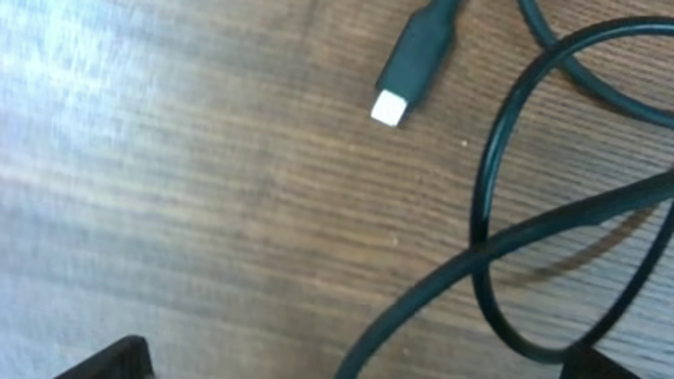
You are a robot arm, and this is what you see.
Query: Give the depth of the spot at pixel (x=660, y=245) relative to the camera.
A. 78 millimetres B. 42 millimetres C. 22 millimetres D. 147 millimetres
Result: D.
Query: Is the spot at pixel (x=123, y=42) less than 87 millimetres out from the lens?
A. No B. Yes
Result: A.
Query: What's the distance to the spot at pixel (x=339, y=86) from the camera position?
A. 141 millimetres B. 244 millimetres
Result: A.
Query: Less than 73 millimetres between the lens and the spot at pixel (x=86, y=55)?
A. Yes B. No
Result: B.
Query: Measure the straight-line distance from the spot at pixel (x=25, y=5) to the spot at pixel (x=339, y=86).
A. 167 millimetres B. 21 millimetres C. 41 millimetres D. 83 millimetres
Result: D.
